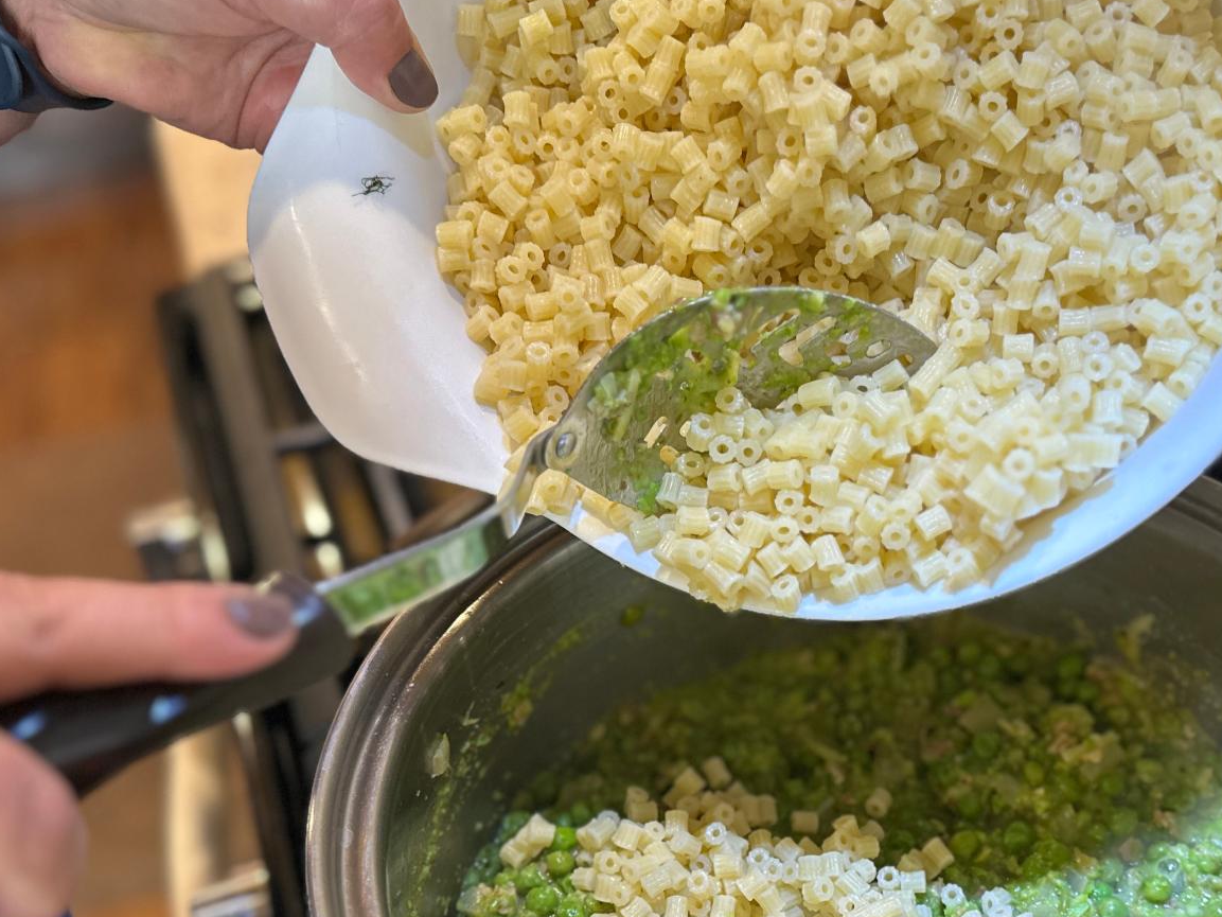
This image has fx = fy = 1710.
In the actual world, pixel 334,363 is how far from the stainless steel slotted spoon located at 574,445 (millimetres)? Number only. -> 64
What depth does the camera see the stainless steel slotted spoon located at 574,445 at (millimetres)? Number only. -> 389
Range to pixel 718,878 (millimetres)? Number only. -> 442
